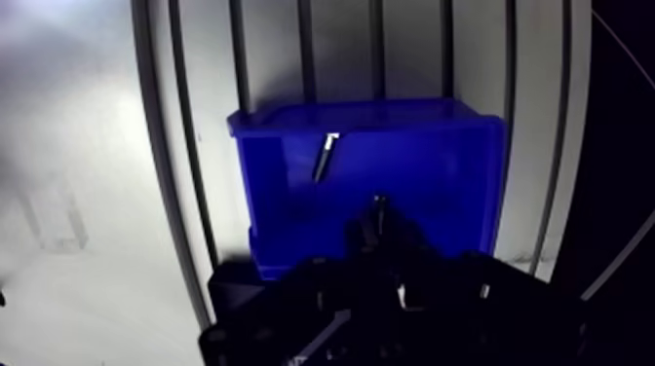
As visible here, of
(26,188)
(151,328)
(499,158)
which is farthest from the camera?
(151,328)

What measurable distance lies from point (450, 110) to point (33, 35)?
0.356 m

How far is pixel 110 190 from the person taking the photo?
11.97 inches

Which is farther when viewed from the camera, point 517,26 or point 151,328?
point 151,328

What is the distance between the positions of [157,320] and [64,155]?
0.201 metres

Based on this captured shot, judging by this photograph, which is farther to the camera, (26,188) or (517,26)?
(26,188)

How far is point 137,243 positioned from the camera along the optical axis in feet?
1.064

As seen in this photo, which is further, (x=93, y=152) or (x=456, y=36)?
(x=93, y=152)

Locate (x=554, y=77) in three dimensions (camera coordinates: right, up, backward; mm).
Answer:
(185, 84, -235)

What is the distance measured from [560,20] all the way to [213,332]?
0.976 feet

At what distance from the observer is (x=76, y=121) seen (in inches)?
11.05

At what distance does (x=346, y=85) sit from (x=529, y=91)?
142mm

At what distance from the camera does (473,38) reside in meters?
0.234

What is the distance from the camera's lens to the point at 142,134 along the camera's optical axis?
278 mm

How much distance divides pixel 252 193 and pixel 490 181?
16.1cm

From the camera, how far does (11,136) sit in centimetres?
29.6

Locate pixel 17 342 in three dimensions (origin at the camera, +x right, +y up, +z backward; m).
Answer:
(-0.524, -0.275, -0.464)

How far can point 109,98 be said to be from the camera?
0.882 ft

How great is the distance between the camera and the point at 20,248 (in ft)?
1.175

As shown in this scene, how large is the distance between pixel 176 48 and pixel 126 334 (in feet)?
1.097

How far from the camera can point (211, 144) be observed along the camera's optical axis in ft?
0.951

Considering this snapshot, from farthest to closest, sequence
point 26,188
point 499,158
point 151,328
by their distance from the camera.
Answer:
point 151,328 > point 26,188 > point 499,158

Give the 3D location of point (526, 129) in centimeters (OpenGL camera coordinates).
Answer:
(16.6, 4.4, -25.5)
